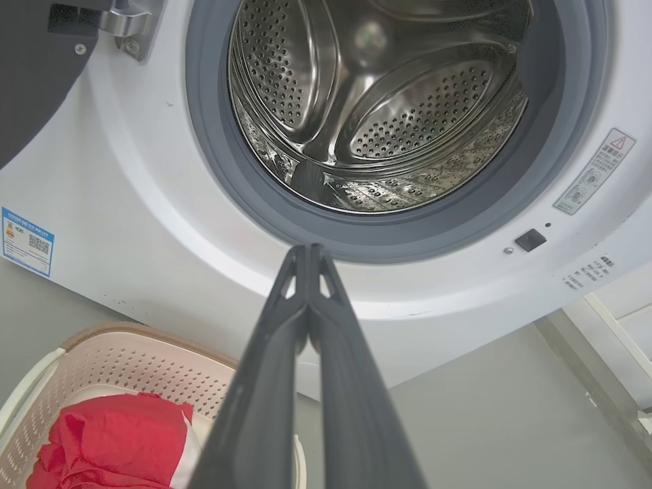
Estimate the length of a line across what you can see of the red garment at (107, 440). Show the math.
Actual size ≈ 14.6 cm
Opposite edges: (49, 440), (189, 440)
Apparent size = 189 - 49 = 140 px
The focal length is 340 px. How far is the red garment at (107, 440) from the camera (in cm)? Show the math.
Depth = focal length × actual size / apparent size = 340 × 14.6 / 140 = 35.5 cm
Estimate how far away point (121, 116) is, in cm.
31.8
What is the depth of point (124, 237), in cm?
39.9
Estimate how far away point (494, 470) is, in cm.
79.9
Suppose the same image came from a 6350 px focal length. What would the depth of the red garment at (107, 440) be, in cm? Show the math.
Depth = focal length × actual size / apparent size = 6350 × 14.6 / 140 = 662.2 cm
